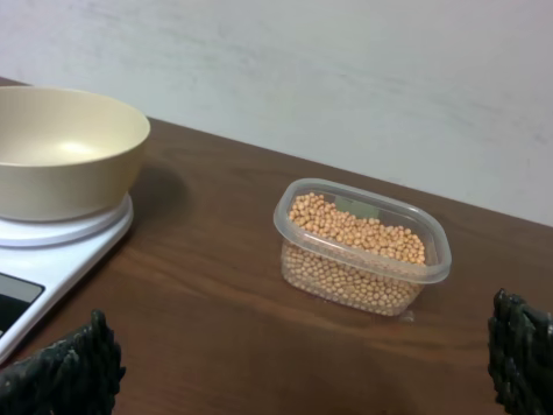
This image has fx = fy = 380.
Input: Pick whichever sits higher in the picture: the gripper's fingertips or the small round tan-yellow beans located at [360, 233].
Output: The small round tan-yellow beans located at [360, 233]
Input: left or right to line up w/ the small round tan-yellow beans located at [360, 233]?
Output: Right
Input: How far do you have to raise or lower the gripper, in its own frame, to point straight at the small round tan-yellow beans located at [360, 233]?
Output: Down 10.6 cm
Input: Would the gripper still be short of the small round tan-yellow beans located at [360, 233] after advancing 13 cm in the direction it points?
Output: Yep
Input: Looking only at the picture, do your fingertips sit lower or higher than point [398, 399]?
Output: Higher
